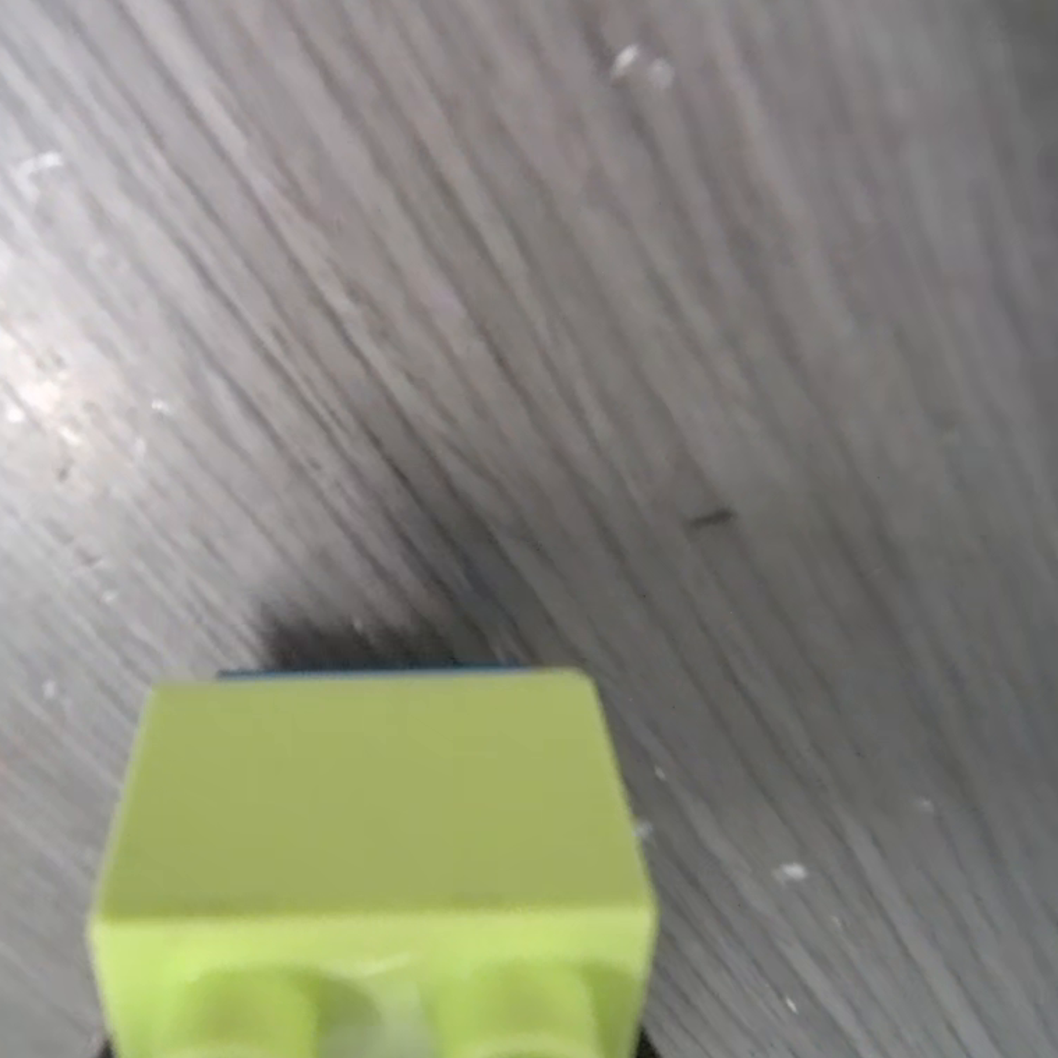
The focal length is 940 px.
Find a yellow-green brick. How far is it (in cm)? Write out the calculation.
Location: (374, 913)
Edge pixels: (95, 970), (648, 970)
Apparent size = 648 − 95 = 553 px
Physical size ≈ 3.6 cm
Distance from the camera = focal length × physical size ÷ apparent size = 940 × 3.6 ÷ 553 = 6.1 cm
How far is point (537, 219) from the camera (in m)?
0.080
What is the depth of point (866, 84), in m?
0.076
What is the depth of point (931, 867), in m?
0.119
